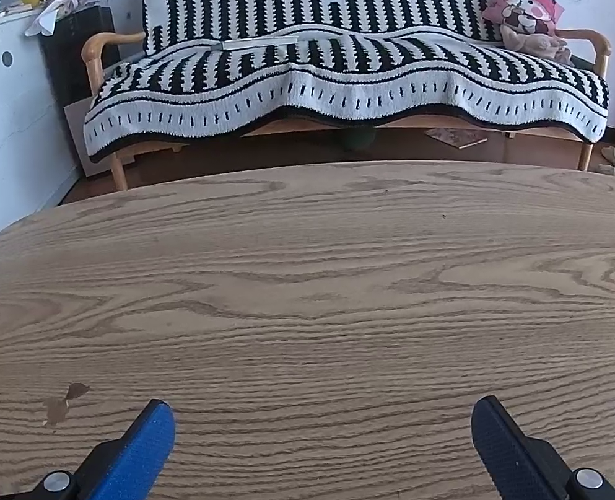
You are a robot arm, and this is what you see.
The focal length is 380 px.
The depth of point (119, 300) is 28.0 centimetres.
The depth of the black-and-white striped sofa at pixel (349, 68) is 92.1 centimetres.
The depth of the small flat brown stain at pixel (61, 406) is 20.3 centimetres.
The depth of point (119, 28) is 141.2 centimetres.
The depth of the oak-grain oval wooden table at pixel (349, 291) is 26.9 centimetres.
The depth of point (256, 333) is 24.6 centimetres.
